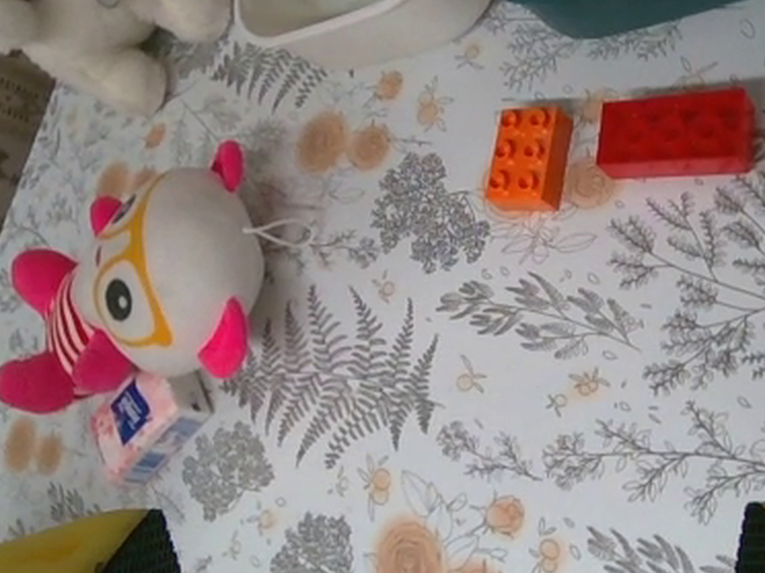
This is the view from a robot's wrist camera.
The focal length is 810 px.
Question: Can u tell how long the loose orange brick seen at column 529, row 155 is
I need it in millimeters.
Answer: 53 mm

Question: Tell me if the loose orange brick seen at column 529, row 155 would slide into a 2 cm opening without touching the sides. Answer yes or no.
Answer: no

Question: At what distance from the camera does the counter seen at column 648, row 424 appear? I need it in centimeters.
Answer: 34.0 cm

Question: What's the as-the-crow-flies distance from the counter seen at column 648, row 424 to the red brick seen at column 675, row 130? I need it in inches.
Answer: 5.0 in

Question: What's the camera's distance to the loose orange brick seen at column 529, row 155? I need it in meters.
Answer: 0.387 m

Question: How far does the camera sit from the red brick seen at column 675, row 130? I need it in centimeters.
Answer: 34.6 cm

